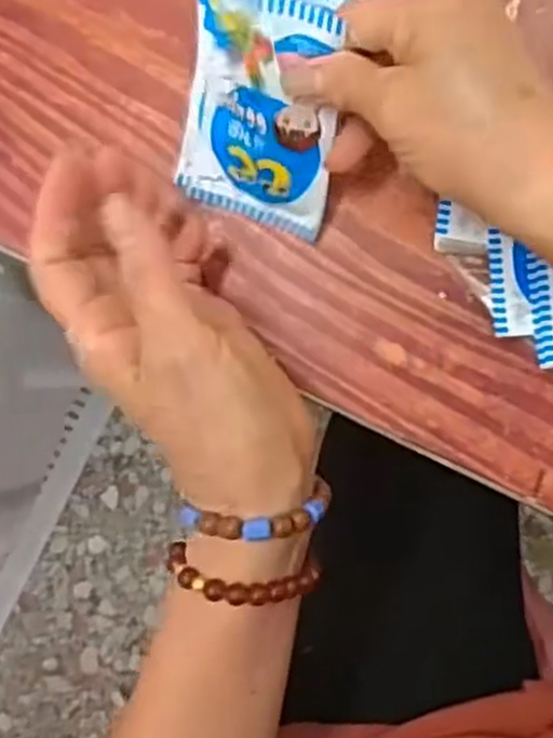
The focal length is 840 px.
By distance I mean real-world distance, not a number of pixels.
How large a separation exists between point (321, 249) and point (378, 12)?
11.8cm

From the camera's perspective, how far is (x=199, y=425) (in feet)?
0.951

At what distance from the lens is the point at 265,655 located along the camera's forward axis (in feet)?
1.076

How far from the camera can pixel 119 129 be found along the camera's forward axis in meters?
0.406

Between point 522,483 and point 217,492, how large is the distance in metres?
0.152

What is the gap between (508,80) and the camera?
27.7cm

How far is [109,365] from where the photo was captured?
0.297 m

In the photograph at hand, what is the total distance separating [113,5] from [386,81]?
0.173 meters

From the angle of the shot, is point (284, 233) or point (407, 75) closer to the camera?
point (407, 75)

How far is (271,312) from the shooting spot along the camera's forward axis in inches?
15.38

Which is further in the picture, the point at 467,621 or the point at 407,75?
the point at 467,621

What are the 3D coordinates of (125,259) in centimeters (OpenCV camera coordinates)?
(-5.2, -3.9, 29.7)

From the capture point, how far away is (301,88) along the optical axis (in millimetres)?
336

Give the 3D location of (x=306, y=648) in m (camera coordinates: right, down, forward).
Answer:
(0.017, 0.152, 0.464)

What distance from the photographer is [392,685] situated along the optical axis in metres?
0.466

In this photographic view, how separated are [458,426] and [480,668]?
0.202 metres

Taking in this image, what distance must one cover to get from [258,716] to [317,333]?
164 mm

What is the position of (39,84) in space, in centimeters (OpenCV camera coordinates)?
(-11.4, -13.9, 40.9)

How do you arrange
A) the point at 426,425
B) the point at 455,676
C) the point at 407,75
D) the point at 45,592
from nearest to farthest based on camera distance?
1. the point at 407,75
2. the point at 426,425
3. the point at 455,676
4. the point at 45,592

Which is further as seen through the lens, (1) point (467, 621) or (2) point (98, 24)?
(1) point (467, 621)

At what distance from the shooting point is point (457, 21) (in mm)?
281

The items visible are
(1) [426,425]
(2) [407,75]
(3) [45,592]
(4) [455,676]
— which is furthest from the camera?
(3) [45,592]

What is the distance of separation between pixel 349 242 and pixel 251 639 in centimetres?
18.0
